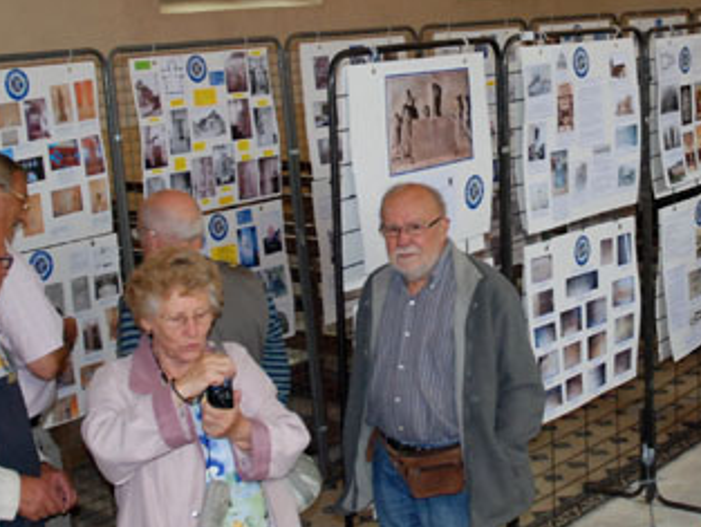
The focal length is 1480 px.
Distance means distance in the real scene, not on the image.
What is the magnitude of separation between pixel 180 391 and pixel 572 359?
2.35m

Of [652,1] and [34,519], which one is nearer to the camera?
[34,519]

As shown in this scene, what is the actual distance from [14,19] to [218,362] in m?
7.60

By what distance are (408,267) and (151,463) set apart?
36.7 inches

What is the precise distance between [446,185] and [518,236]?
67cm

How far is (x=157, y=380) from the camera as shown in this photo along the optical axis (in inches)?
136

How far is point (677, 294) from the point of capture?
5912 millimetres

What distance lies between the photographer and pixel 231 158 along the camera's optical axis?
20.1ft

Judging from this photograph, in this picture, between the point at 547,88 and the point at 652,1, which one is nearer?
the point at 547,88

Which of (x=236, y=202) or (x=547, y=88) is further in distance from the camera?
(x=236, y=202)

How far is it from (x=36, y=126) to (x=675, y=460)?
3335 mm

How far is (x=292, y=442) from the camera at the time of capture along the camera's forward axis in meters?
3.49

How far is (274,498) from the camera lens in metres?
3.60

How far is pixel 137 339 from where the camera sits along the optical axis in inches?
161

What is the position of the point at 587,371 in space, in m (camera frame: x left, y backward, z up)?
(-0.89, -5.50, -0.40)

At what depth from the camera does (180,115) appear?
590cm

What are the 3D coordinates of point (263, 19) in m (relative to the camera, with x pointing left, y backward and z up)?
(0.71, -12.28, 2.00)

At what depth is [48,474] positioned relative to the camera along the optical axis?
143 inches

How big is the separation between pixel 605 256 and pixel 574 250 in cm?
24

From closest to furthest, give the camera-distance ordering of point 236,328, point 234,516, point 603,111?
1. point 234,516
2. point 236,328
3. point 603,111

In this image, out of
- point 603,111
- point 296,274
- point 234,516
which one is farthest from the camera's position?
point 296,274

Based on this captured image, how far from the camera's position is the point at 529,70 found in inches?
197

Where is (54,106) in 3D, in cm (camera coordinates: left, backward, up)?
(104, -537, 55)
